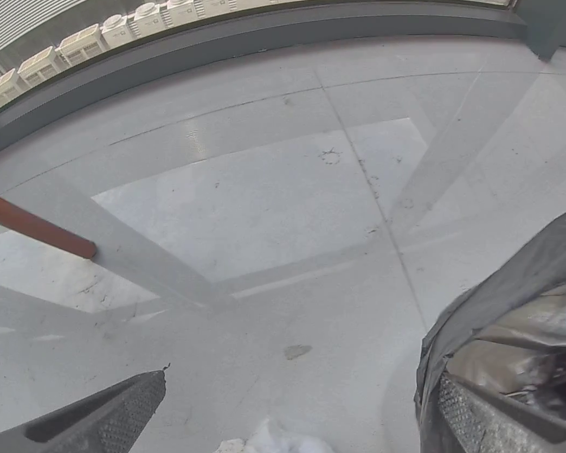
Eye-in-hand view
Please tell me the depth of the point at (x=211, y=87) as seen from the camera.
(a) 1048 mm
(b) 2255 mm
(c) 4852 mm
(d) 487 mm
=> d
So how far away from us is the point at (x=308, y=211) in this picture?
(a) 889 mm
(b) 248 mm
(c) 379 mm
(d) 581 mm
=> c
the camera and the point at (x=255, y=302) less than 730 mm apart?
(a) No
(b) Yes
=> b
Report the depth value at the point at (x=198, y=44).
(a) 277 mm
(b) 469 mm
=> b
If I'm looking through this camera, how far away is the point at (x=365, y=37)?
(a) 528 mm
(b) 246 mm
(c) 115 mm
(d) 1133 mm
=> a
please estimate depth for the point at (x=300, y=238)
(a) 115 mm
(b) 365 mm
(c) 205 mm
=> b
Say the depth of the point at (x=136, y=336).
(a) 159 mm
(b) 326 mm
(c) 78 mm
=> b
